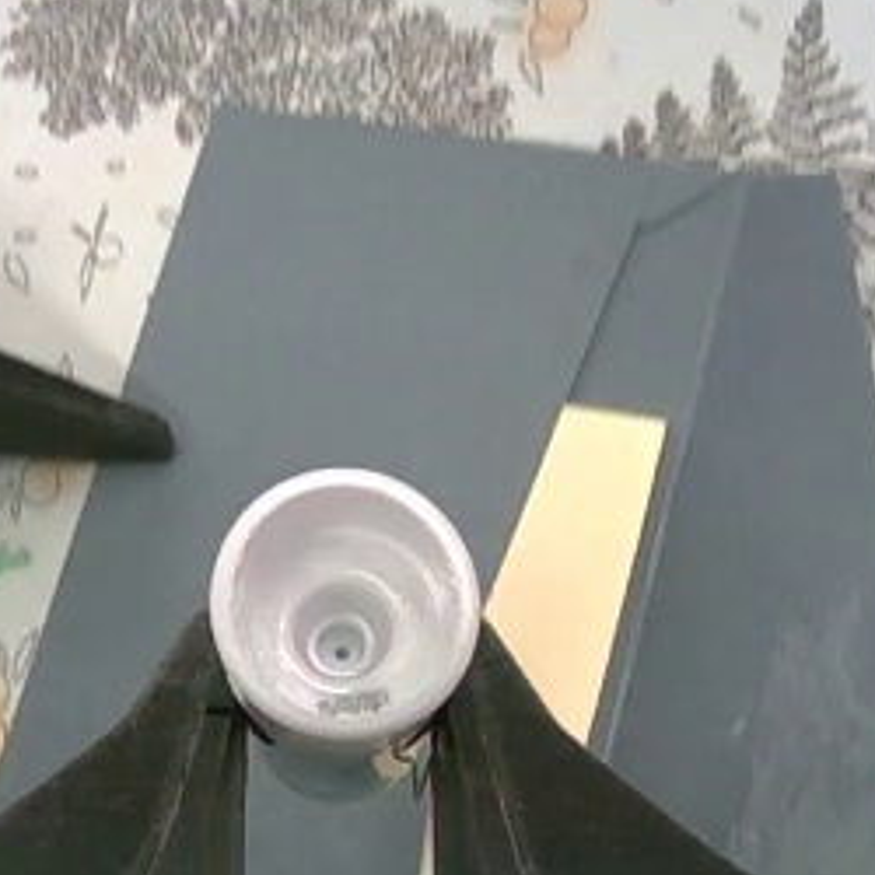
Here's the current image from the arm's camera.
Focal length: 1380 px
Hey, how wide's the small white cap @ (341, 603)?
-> 20mm
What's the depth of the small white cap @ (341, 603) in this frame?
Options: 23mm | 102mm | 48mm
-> 102mm
